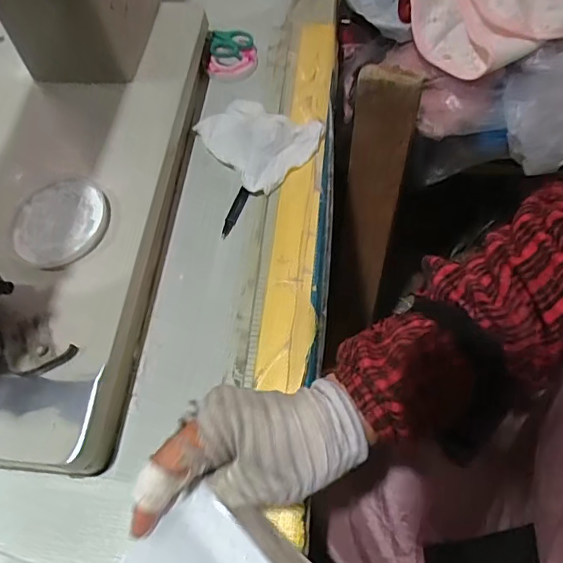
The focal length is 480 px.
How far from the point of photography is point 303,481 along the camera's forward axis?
279 millimetres

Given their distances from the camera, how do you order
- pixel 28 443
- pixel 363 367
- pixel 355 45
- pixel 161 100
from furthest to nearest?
pixel 355 45, pixel 161 100, pixel 28 443, pixel 363 367

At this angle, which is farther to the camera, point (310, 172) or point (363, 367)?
point (310, 172)

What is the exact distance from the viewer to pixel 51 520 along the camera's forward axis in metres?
0.36

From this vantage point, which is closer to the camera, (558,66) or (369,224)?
(558,66)

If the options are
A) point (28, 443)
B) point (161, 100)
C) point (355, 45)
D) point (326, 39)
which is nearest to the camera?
point (28, 443)

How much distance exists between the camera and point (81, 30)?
0.45 meters

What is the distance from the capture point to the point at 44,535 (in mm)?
353

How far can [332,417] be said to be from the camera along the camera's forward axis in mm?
287

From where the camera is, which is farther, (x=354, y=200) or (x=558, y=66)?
(x=354, y=200)

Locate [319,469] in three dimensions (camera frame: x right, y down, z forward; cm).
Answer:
(2.2, 10.9, 28.0)

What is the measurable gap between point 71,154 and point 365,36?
44.4 centimetres

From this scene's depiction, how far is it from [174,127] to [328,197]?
0.546ft

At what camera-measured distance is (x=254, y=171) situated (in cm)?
48.3

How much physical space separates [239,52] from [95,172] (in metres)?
0.24

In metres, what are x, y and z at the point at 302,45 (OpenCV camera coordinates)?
(0.026, -0.282, 0.579)

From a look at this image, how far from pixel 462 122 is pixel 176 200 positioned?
0.37m

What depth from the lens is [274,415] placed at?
0.912ft

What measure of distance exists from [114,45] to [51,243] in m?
0.20

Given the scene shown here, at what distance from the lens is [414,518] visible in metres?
0.44

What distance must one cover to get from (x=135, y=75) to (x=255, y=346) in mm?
305

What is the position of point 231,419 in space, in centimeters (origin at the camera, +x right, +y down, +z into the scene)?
(-2.8, 7.8, 27.3)

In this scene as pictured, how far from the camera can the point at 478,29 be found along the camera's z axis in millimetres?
605
